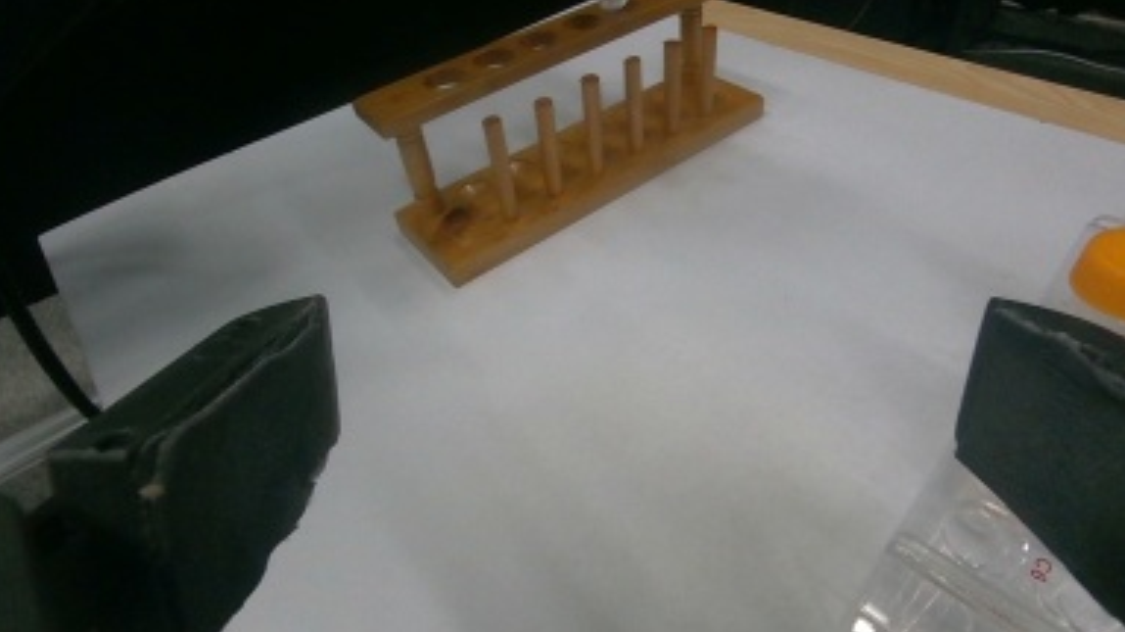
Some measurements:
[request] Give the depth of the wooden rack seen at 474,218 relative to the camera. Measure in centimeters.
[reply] 35.2 centimeters.
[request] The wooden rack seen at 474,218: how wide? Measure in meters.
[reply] 0.104 meters.
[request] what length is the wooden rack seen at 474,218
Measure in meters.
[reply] 0.195 meters.
